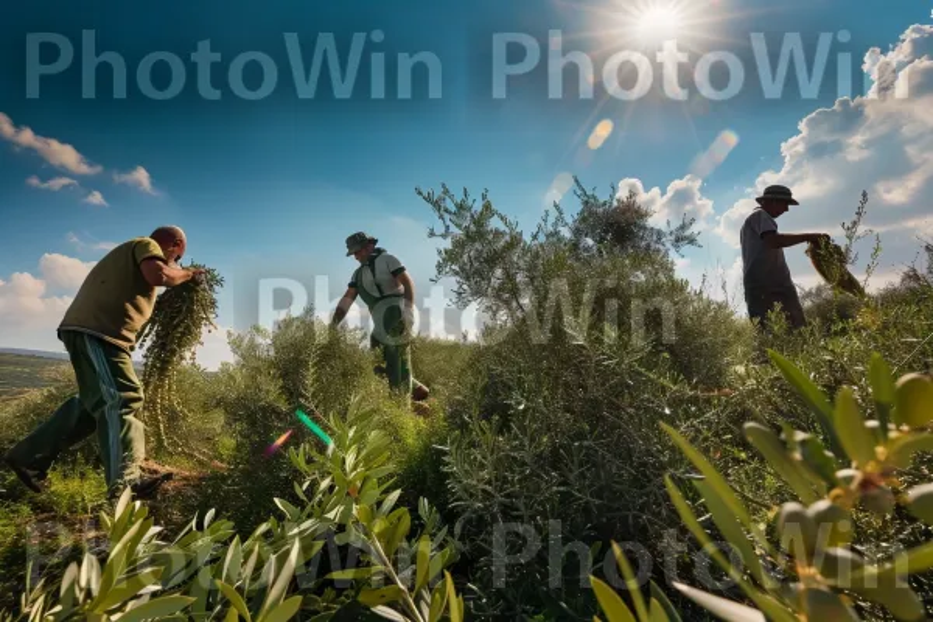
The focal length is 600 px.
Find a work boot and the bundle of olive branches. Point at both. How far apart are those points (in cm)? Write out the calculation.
Work boot: at (142, 489), depth ~ 293.1 cm
Bundle of olive branches: at (174, 353), depth ~ 354.9 cm
Difference in the image plane ~ 63.2 cm
Depth difference = 354.9 - 293.1 = 61.8 cm
Distance = sqrt(difference in the image plane**2 + depth difference**2) = sqrt(63.2**2 + 61.8**2) = 88.4 cm
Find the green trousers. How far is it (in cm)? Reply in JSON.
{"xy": [94, 414], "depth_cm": 316.8}
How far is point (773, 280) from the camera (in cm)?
439.3
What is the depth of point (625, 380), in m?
1.676
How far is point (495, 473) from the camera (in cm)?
159.9
